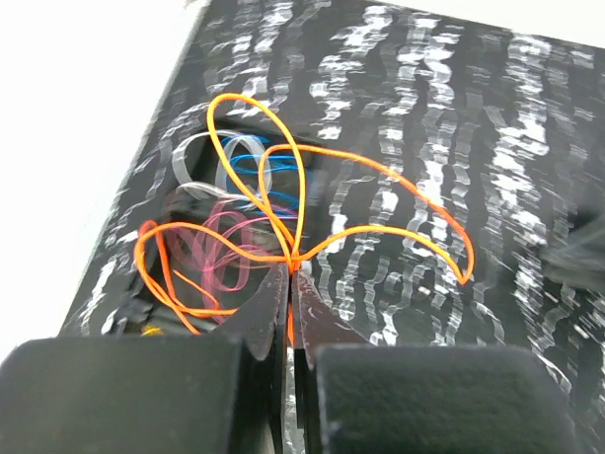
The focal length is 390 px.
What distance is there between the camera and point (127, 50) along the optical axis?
535mm

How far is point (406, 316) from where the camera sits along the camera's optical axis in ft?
1.49

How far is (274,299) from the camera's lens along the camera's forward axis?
10.8 cm

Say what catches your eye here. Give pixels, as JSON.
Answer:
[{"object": "thin orange cable", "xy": [376, 230]}, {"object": "thin blue cable", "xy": [281, 167]}, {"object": "soft pink cable", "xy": [224, 259]}]

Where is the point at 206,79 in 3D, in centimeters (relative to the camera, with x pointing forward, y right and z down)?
(56.0, -14.0, -21.6)

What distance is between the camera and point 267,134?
0.47m

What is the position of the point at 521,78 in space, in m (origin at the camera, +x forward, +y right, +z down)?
(0.569, 0.325, -0.221)

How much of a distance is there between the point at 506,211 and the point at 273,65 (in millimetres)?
385

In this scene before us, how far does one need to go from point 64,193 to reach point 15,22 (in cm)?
20.0

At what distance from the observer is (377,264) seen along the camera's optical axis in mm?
475

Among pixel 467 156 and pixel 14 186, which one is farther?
pixel 467 156

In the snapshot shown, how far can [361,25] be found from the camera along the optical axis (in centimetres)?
59.7

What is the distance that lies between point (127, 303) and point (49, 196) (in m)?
0.18

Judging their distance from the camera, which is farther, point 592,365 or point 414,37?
point 414,37

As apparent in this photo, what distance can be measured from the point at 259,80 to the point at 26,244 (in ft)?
1.22

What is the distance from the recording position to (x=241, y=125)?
0.47 m

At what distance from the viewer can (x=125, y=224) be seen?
48.5 centimetres

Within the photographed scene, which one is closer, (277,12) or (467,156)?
(467,156)
